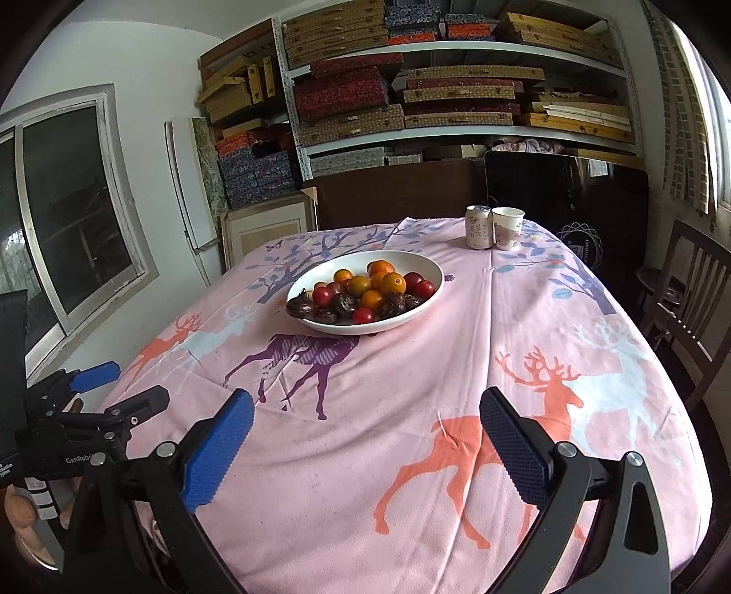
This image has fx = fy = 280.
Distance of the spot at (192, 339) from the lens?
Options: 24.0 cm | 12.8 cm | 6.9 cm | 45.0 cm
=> 45.0 cm
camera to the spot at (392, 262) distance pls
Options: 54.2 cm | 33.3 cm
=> 54.2 cm
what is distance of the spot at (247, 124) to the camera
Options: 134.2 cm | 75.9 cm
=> 134.2 cm
